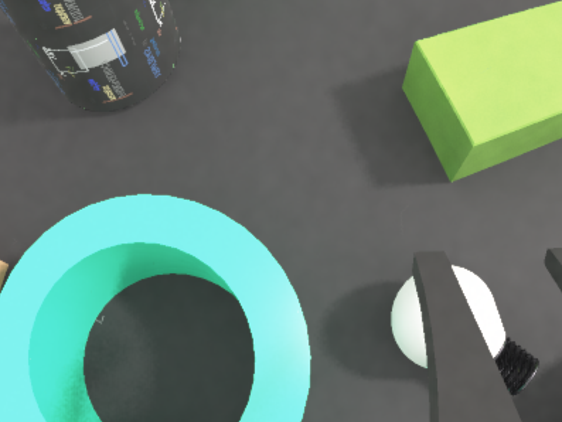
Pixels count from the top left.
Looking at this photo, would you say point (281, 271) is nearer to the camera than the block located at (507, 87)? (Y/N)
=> Y
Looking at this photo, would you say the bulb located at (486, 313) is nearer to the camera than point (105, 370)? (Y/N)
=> Y
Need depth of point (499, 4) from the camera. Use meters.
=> roughly 0.257 meters
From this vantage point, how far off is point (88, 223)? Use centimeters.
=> roughly 17.8 centimeters
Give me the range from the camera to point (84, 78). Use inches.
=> roughly 8.4 inches
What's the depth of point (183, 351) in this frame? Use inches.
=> roughly 8.3 inches
